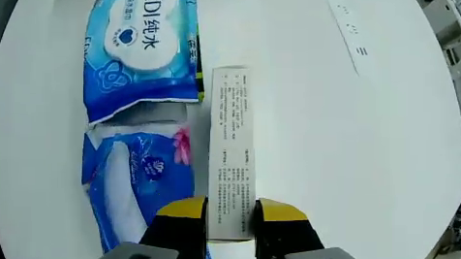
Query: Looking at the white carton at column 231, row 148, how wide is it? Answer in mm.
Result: Roughly 27 millimeters
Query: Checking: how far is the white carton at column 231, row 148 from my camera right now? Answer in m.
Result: Roughly 0.126 meters
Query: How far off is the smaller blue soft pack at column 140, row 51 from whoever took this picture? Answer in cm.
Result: Roughly 16.4 centimeters
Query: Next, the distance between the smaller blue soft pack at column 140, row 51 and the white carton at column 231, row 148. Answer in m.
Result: Roughly 0.115 meters
